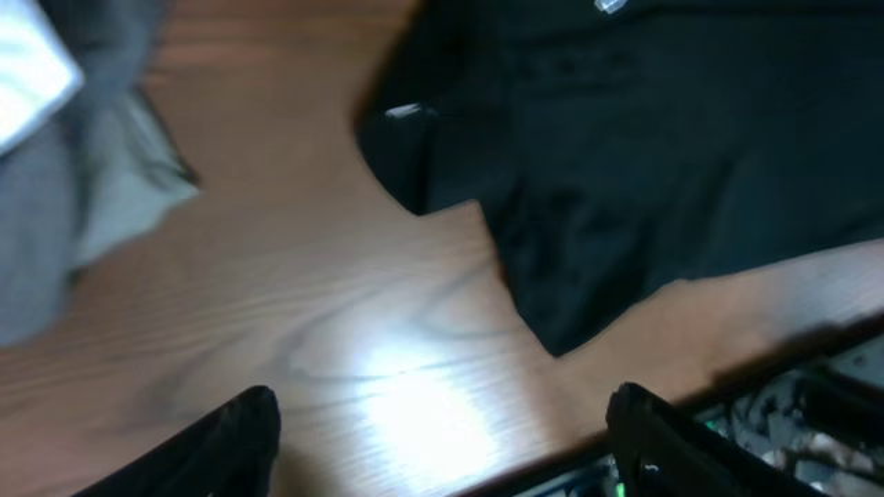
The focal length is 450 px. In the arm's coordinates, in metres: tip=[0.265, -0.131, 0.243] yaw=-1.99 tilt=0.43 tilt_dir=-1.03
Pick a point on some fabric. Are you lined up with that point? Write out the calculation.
Fabric: at (652, 131)
Going straight down, the gripper lands at: (356, 257)
Offset right in the picture ~ 0.246 m
Offset up in the picture ~ 0.104 m
Picture right, in the arm's axes = (cos(yaw), sin(yaw)) = (cos(-1.99), sin(-1.99)) = (-0.407, -0.913)
Picture up, in the arm's axes = (-sin(yaw), cos(yaw)) = (0.913, -0.407)
Move = offset right * picture right + offset up * picture up = 0.246 * (-0.407, -0.913) + 0.104 * (0.913, -0.407) = (-0.005, -0.267) m
New position = tip + move = (0.265, -0.131) + (-0.005, -0.267) = (0.260, -0.398) m
Length of the move = sqrt((-0.005)**2 + (-0.267)**2) = 0.267 m
Lined up (within 0.02 m)? 0.267 >= 0.02, so no
